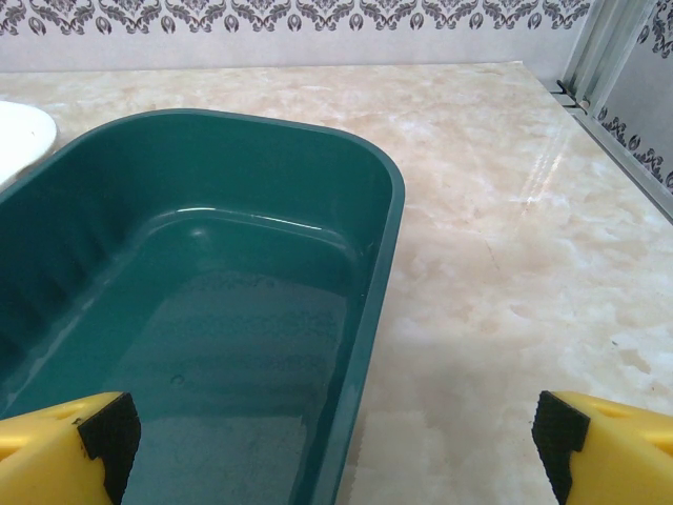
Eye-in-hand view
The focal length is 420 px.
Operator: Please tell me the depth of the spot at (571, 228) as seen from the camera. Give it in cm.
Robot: 26.2 centimeters
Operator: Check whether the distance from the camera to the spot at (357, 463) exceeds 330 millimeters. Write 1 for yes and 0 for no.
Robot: 0
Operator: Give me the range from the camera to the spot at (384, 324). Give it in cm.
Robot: 21.0 centimeters
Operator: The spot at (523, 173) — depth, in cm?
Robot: 30.3 centimeters
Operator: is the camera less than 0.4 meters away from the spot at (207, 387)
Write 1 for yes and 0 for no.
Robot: 1
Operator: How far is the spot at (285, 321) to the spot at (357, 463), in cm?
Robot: 7.4 centimeters
